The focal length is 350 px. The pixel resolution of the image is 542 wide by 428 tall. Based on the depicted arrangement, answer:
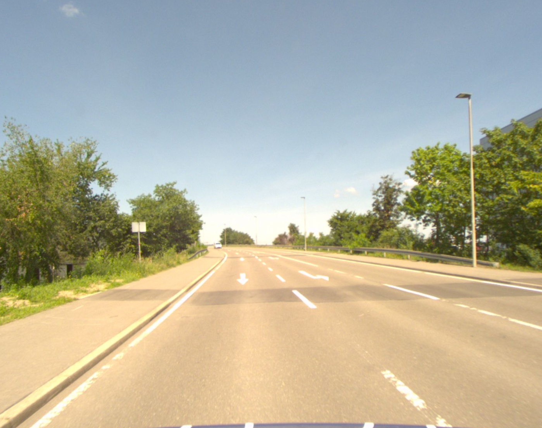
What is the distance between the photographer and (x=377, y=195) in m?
34.9

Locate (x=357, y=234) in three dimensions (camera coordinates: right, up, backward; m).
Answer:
(8.74, -2.29, -37.07)

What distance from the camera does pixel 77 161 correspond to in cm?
1625

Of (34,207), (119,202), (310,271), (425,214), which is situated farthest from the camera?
(425,214)

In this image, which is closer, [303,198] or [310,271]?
[310,271]

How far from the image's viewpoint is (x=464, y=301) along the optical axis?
372 inches

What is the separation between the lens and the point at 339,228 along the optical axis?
43.9m

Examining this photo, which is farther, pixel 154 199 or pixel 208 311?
pixel 154 199

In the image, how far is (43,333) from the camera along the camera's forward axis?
6.10m

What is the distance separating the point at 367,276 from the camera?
16.4 m

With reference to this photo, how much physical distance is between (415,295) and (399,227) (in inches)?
1002

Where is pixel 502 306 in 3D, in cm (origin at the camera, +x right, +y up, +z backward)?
(549, -224, -862)

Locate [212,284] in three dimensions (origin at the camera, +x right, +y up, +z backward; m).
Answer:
(-2.53, -3.04, -14.82)

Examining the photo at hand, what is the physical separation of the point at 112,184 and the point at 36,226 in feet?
20.7

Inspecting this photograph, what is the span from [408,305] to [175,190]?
37.8 m

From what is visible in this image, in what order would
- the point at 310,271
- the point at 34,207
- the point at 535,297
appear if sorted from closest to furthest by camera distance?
1. the point at 535,297
2. the point at 34,207
3. the point at 310,271

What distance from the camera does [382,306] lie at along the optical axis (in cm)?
901

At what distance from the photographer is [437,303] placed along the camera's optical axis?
9.24m

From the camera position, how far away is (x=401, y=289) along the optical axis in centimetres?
1195

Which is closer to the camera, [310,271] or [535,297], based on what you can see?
[535,297]

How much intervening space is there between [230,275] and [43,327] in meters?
12.3

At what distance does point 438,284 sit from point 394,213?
2208cm

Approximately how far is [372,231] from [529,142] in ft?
64.7
